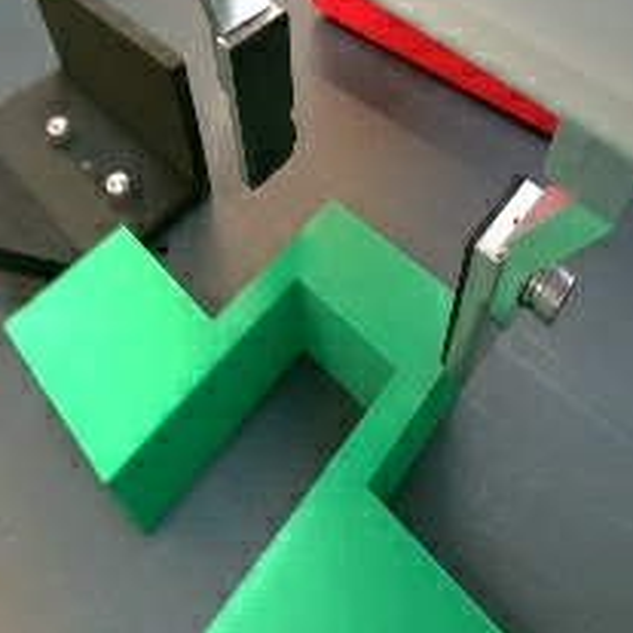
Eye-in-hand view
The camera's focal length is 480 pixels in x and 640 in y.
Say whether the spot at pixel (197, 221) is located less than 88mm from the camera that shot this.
No.
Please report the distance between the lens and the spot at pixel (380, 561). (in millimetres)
110
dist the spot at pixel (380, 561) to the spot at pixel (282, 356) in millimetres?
71
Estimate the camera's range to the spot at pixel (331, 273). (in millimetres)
154
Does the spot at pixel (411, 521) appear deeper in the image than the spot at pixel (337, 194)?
No.
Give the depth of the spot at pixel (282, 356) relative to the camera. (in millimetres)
168
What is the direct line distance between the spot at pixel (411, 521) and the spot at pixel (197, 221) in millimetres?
133
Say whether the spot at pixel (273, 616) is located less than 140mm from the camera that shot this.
Yes.
